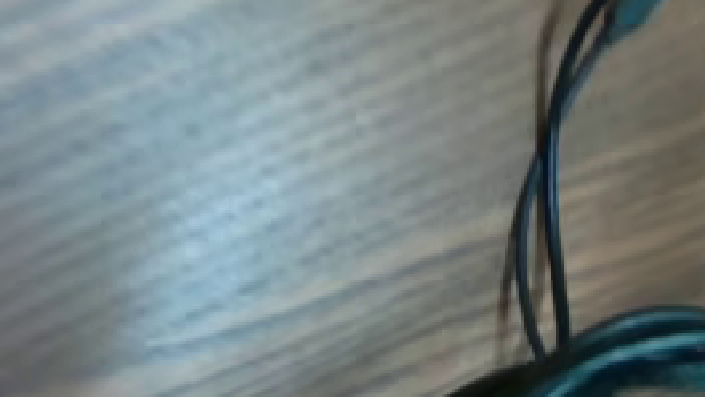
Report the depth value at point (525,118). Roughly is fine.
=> 31 centimeters
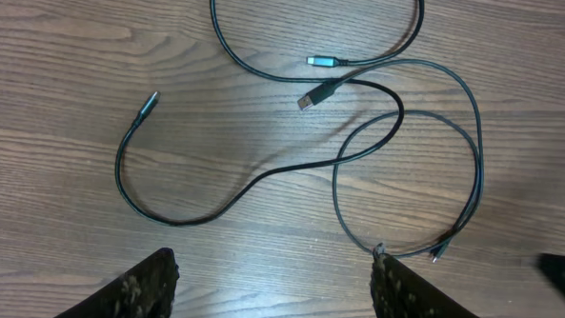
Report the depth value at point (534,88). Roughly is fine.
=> 37 centimeters
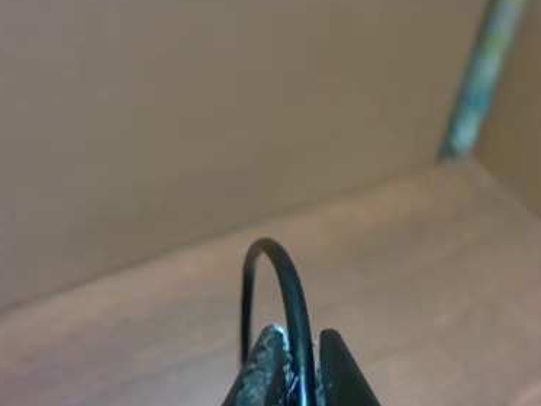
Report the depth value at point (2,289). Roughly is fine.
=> 62 centimeters
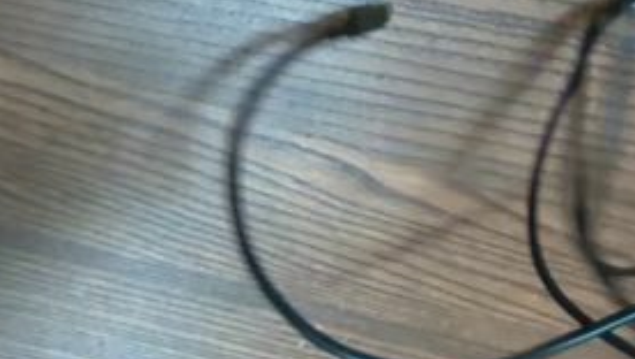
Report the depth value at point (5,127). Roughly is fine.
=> 29 centimeters
